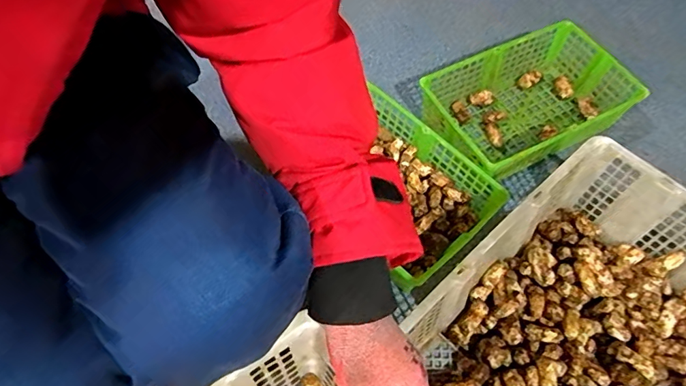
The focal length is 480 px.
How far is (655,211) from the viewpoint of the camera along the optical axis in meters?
0.706

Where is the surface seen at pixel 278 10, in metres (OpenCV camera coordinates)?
(-0.043, -0.120, 0.314)

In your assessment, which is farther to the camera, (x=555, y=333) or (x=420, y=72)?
(x=420, y=72)

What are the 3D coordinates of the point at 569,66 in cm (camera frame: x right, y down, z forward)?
(44.3, -24.8, 94.6)

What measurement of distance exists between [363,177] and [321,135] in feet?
0.147

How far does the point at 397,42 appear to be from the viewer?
106.6 centimetres

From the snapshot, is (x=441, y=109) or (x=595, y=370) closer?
(x=595, y=370)

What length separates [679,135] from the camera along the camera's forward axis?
0.933 metres

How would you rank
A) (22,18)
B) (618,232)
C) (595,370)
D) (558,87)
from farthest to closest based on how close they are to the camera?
(558,87) → (618,232) → (595,370) → (22,18)

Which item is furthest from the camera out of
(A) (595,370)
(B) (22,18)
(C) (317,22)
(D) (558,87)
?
(D) (558,87)

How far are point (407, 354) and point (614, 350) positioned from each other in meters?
0.424

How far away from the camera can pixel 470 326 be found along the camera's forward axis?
0.678 meters

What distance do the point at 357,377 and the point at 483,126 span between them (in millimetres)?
659

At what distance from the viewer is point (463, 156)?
0.759m

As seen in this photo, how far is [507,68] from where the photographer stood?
95.7 centimetres

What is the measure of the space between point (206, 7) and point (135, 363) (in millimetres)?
221

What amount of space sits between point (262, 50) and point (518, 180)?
2.111ft

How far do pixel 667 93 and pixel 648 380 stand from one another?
0.647 m

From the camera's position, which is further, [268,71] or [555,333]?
[555,333]

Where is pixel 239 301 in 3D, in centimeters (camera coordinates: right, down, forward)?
(-5.9, 6.1, 26.9)

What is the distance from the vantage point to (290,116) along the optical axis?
0.348 m

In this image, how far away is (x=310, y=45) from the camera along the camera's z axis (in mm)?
339

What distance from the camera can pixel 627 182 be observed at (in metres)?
0.710
